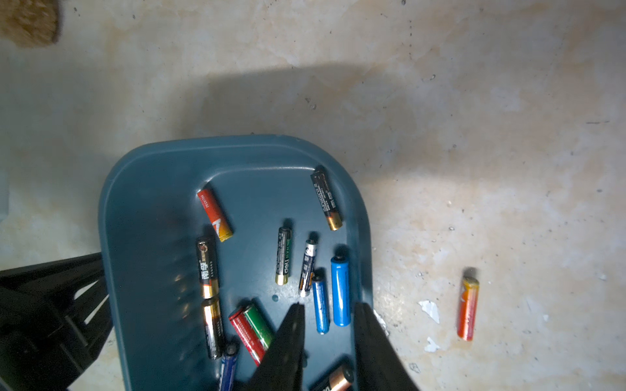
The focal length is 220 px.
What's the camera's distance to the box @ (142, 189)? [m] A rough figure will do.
0.14 m
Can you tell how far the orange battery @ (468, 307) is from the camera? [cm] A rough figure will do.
16 cm
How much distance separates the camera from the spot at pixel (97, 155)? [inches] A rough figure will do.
8 in
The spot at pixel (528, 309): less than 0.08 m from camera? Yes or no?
no
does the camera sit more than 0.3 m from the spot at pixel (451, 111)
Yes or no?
no
